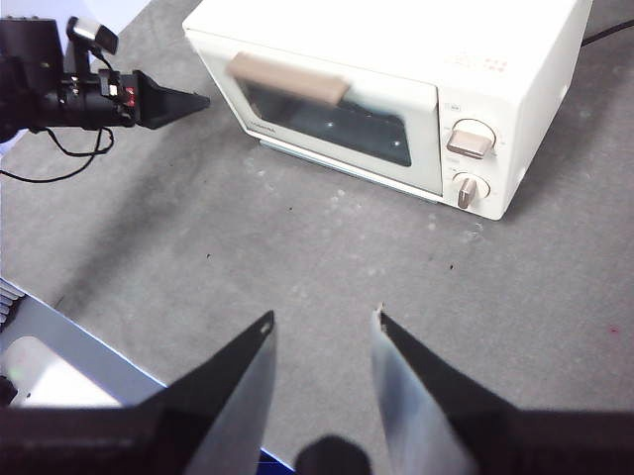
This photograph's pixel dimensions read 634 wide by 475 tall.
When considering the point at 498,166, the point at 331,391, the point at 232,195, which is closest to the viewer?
the point at 498,166

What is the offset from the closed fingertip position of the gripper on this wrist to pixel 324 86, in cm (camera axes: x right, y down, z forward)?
(0.0, -15.9, 26.5)

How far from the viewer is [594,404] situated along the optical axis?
1.297ft

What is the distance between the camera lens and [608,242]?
0.461 meters

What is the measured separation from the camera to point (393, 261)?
0.510 m

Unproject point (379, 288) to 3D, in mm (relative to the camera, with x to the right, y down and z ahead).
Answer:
(61, 59, 498)

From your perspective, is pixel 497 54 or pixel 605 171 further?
pixel 605 171

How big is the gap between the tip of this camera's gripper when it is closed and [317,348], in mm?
361

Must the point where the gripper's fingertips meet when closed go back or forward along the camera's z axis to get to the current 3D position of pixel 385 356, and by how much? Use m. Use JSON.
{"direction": "back", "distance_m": 0.024}

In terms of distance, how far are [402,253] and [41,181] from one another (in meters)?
0.595

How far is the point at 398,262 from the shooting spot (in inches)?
19.99

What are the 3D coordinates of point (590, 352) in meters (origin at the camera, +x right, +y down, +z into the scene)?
(0.246, 0.109, 0.416)

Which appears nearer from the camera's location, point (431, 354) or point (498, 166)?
point (431, 354)

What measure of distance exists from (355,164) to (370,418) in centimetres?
28.3

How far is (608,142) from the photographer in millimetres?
518

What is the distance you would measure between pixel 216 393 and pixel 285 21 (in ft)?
1.397

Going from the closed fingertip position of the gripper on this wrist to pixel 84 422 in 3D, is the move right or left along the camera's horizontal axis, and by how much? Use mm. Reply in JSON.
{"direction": "left", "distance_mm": 29}

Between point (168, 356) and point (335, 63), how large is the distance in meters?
0.370

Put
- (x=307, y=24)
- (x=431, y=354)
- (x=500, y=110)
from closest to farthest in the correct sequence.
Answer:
(x=431, y=354)
(x=500, y=110)
(x=307, y=24)

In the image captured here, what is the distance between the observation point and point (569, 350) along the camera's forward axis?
0.421 m

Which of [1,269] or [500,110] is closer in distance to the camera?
[500,110]

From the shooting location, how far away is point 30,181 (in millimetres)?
733

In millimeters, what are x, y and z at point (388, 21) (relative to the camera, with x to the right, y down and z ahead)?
(56, -190, 397)

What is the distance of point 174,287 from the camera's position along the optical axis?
0.565 meters

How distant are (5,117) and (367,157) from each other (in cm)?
36.9

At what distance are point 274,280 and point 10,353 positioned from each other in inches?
14.00

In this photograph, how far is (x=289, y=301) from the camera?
517 millimetres
